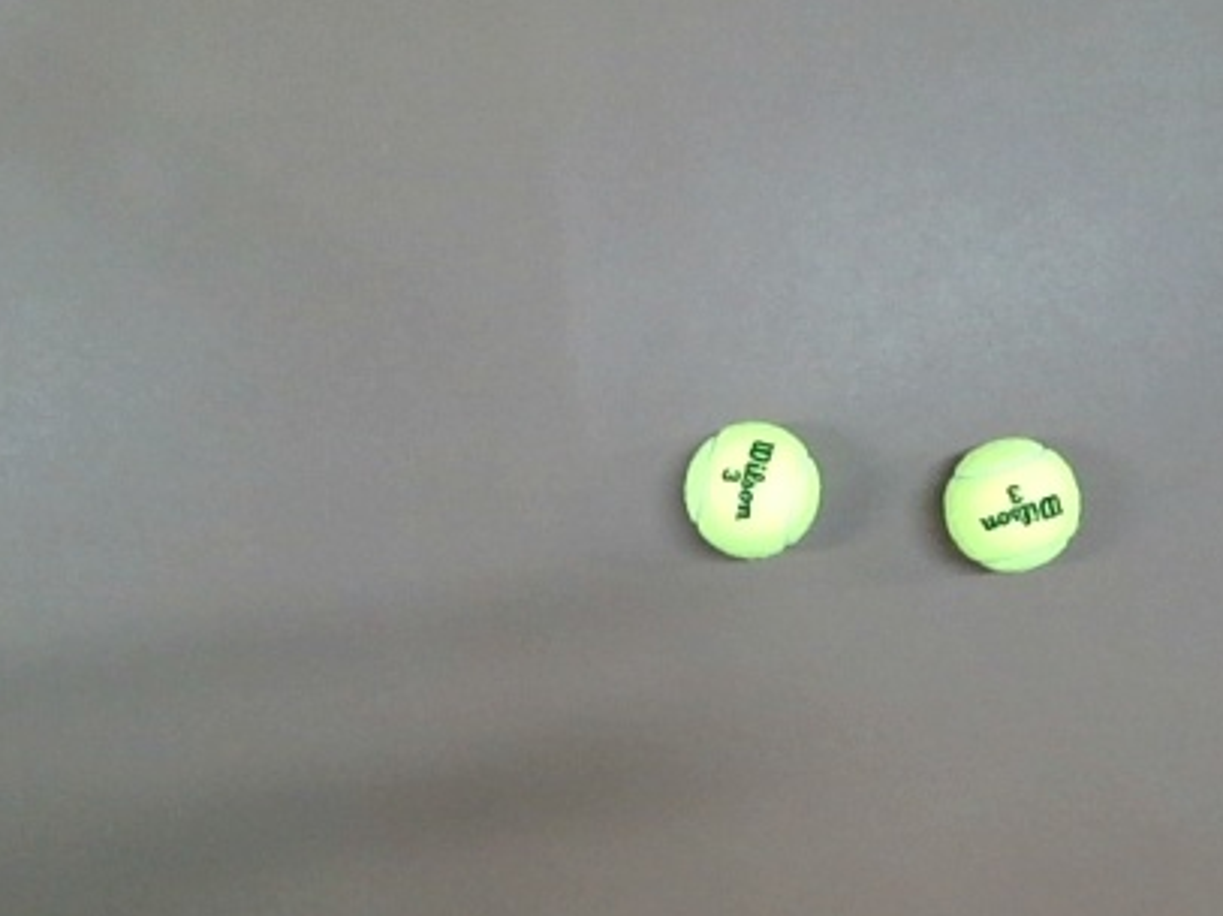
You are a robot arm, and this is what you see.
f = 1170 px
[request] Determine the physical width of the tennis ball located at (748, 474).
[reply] About 6.6 cm across.
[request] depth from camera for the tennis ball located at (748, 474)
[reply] It's 56.8 cm away.
